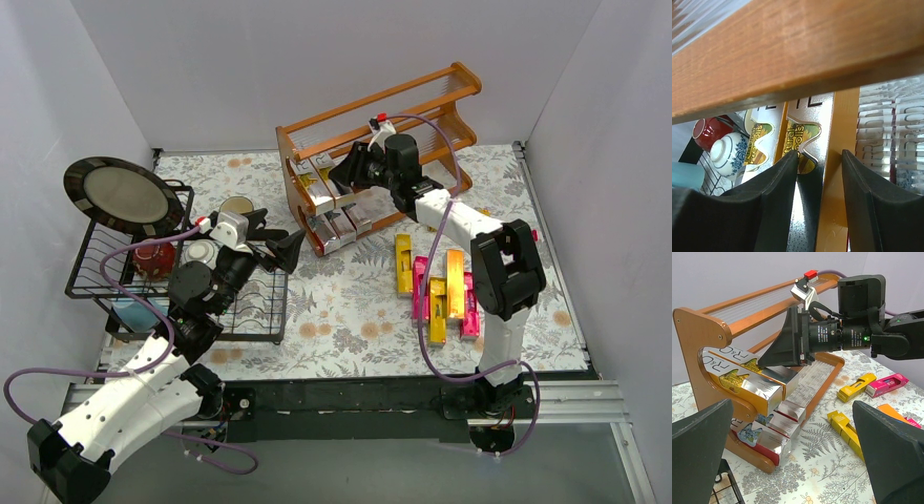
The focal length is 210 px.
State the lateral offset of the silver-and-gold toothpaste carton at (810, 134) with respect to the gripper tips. Should be 0.6 cm to the left.
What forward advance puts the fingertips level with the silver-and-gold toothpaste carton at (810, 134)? About 1.0 cm, forward only.
